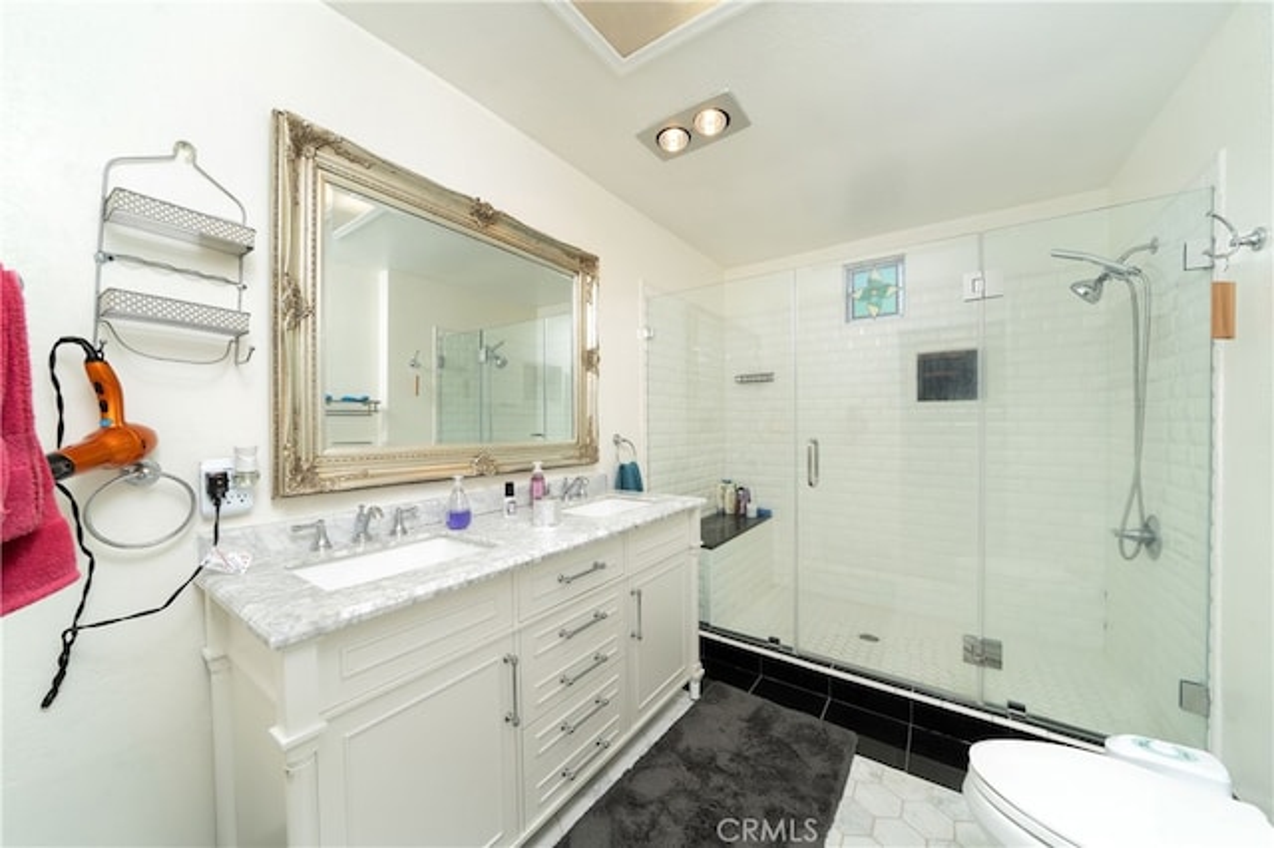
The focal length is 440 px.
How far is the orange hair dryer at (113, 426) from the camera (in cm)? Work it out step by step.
Opposite edges: (68, 337), (68, 478)
True size ≈ 29.2 cm
Size in the image = 478 − 337 = 141 px
Depth = focal length × true size / size in the image = 440 × 29.2 / 141 = 91.1 cm
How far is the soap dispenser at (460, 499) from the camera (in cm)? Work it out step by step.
Opposite edges: (458, 475), (458, 531)
True size ≈ 18.5 cm
Size in the image = 531 − 475 = 56 px
Depth = focal length × true size / size in the image = 440 × 18.5 / 56 = 145.4 cm
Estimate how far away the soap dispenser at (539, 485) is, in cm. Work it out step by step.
Opposite edges: (534, 461), (534, 503)
True size ≈ 16.5 cm
Size in the image = 503 − 461 = 42 px
Depth = focal length × true size / size in the image = 440 × 16.5 / 42 = 172.9 cm
